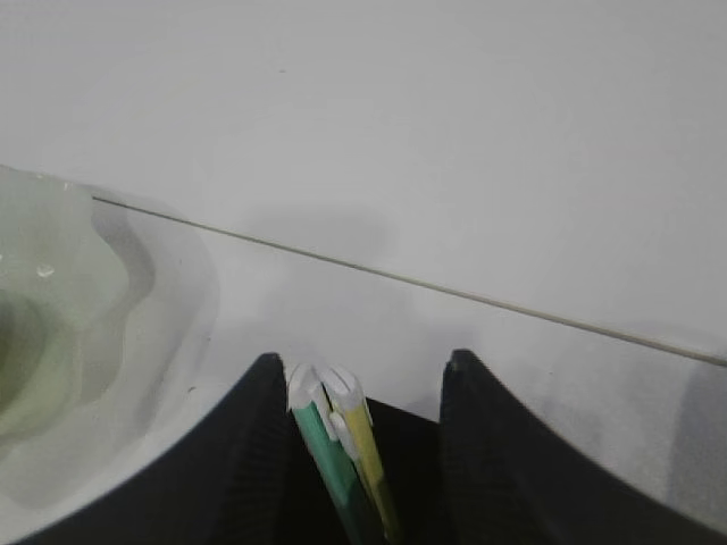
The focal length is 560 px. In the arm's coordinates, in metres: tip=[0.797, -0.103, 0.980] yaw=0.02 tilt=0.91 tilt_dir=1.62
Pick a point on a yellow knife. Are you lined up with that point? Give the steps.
Yellow knife: at (366, 454)
Going straight down, the gripper lands at: (363, 443)
Gap right in the picture ≈ 0.001 m
Gap up in the picture ≈ -0.003 m
Picture right, in the arm's axes = (cos(yaw), sin(yaw)) = (cos(0.02), sin(0.02)) = (1.000, 0.020)
Picture up, in the arm's axes = (-sin(yaw), cos(yaw)) = (-0.020, 1.000)
Move = gap right × picture right + gap up × picture up = 0.001 × (1.000, 0.020) + (-0.003) × (-0.020, 1.000) = (0.001, -0.003) m
New position = tip + move = (0.797, -0.103) + (0.001, -0.003) = (0.798, -0.106) m
Distance to move = √(0.001² + (-0.003)²) = 0.003 m
Lined up (within 0.02 m)? 0.003 < 0.02, so yes
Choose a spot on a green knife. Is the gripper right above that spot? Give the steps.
Green knife: at (325, 454)
Going straight down, the gripper lands at: (363, 443)
Gap right in the picture ≈ -0.015 m
Gap up in the picture ≈ -0.004 m
Picture right, in the arm's axes = (cos(yaw), sin(yaw)) = (cos(0.02), sin(0.02)) = (1.000, 0.020)
Picture up, in the arm's axes = (-sin(yaw), cos(yaw)) = (-0.020, 1.000)
Move = gap right × picture right + gap up × picture up = -0.015 × (1.000, 0.020) + (-0.004) × (-0.020, 1.000) = (-0.015, -0.004) m
New position = tip + move = (0.797, -0.103) + (-0.015, -0.004) = (0.782, -0.107) m
Distance to move = √((-0.015)² + (-0.004)²) = 0.016 m
Lined up (within 0.02 m)? 0.016 < 0.02, so yes
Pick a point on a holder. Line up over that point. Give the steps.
Holder: at (414, 464)
Going straight down, the gripper lands at: (363, 443)
Gap right in the picture ≈ 0.019 m
Gap up in the picture ≈ -0.007 m
Picture right, in the arm's axes = (cos(yaw), sin(yaw)) = (cos(0.02), sin(0.02)) = (1.000, 0.020)
Picture up, in the arm's axes = (-sin(yaw), cos(yaw)) = (-0.020, 1.000)
Move = gap right × picture right + gap up × picture up = 0.019 × (1.000, 0.020) + (-0.007) × (-0.020, 1.000) = (0.019, -0.007) m
New position = tip + move = (0.797, -0.103) + (0.019, -0.007) = (0.816, -0.110) m
Distance to move = √(0.019² + (-0.007)²) = 0.02025 m
Lined up before the move (within 0.02 m)? 0.02025 ≥ 0.02, so no
